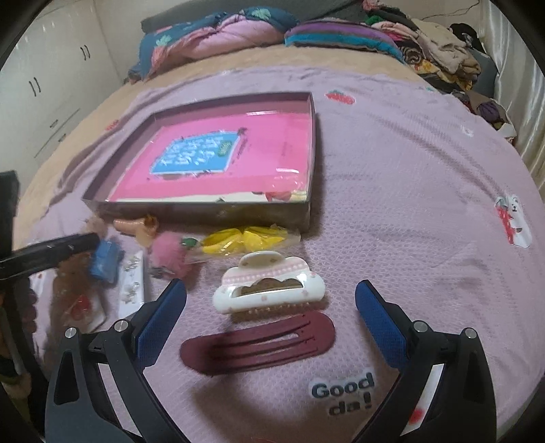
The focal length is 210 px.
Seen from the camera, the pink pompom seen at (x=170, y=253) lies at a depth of 14 centimeters.
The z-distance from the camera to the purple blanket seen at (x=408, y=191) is 18 centimeters.
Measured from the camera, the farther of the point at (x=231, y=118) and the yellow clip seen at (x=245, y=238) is the point at (x=231, y=118).
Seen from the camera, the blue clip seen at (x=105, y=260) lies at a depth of 16 centimeters.
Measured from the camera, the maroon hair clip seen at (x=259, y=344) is 13 centimeters away.
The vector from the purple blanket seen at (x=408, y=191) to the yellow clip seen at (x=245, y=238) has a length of 17 centimeters.
